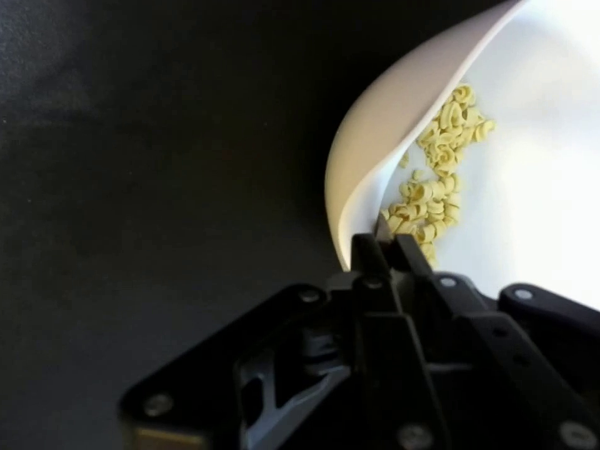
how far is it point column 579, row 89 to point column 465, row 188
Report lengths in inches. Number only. 4.2
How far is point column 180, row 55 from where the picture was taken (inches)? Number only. 11.1
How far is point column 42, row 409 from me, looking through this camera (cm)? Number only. 30.1
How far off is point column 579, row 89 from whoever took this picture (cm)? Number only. 33.2
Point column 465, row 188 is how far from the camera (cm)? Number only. 37.4
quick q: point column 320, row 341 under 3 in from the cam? no
